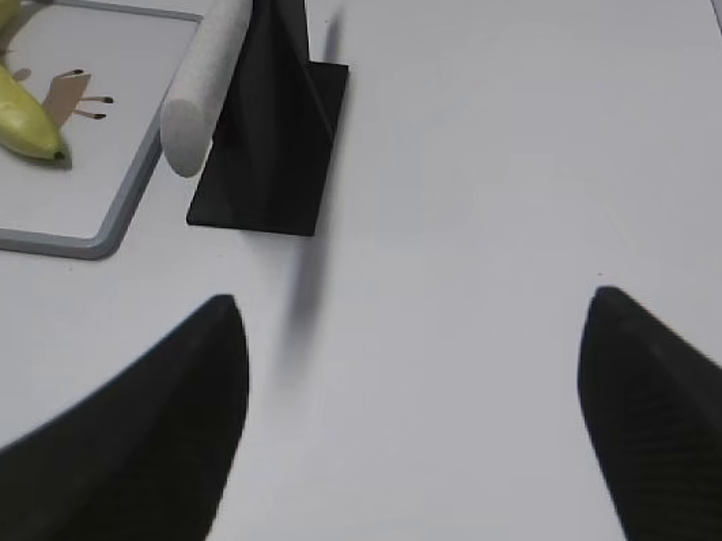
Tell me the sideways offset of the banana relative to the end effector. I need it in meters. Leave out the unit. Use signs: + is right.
-0.236

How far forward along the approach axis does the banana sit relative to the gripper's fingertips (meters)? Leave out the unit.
0.298

